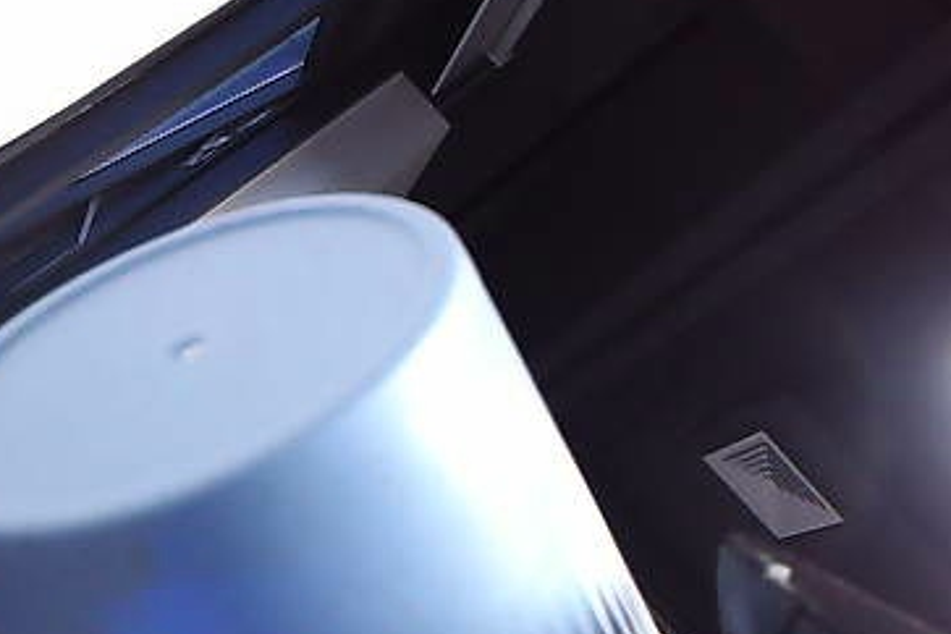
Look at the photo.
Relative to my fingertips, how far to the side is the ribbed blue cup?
left 0.005 meters
